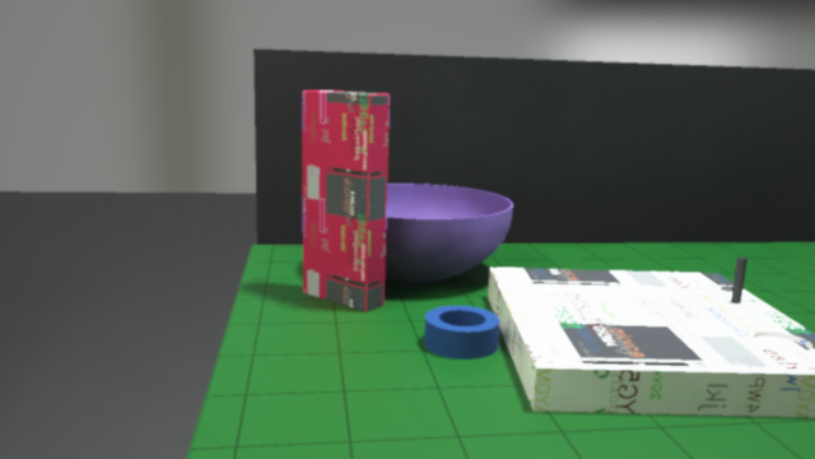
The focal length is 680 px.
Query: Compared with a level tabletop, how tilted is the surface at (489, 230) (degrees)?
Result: 83
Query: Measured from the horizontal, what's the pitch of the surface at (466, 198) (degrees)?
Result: 86
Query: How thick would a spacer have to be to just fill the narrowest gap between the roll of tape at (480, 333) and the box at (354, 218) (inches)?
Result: 2.5
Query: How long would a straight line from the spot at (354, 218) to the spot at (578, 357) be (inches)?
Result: 8.1
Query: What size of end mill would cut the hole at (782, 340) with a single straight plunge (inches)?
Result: 1.3
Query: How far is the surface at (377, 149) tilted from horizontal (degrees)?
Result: 90
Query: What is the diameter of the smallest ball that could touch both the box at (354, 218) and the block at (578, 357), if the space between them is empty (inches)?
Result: 3.4
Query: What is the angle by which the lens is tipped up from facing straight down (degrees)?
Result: 77
